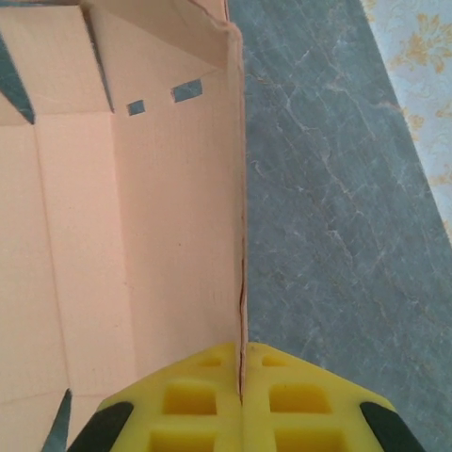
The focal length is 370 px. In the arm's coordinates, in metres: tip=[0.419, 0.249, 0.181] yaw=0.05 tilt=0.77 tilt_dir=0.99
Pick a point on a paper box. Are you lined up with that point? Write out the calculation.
Paper box: pixel (93, 218)
Where the gripper would land if lowered vertically: (137, 317)
Error right in the image ≈ -0.024 m
Error up in the image ≈ 0.050 m
Image right, in the arm's axes = (cos(yaw), sin(yaw)) = (cos(0.05), sin(0.05)) = (0.999, 0.050)
Image up, in the arm's axes = (-sin(yaw), cos(yaw)) = (-0.050, 0.999)
Move = error right × image right + error up × image up = -0.024 × (0.999, 0.050) + 0.050 × (-0.050, 0.999) = (-0.026, 0.049) m
Goal = tip + move = (0.419, 0.249) + (-0.026, 0.049) = (0.393, 0.298) m
Length of the move = √((-0.026)² + 0.049²) = 0.055 m
Lined up (within 0.02 m)? 0.055 ≥ 0.02, so no
